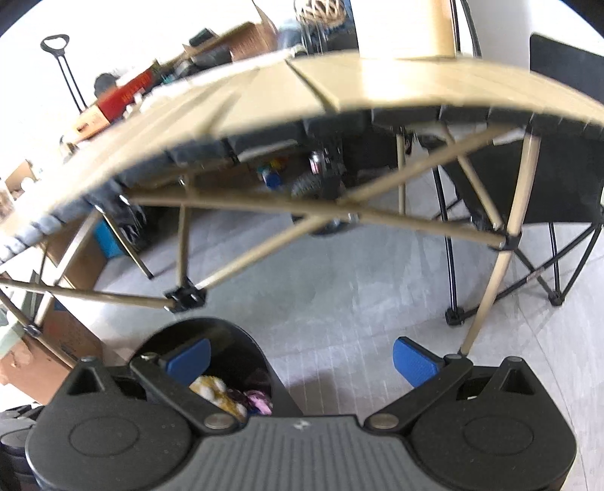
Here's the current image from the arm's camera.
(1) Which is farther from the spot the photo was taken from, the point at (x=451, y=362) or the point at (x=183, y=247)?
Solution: the point at (x=183, y=247)
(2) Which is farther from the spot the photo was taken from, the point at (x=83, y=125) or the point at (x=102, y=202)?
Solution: the point at (x=83, y=125)
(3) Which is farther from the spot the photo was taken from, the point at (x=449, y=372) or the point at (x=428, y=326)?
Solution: the point at (x=428, y=326)
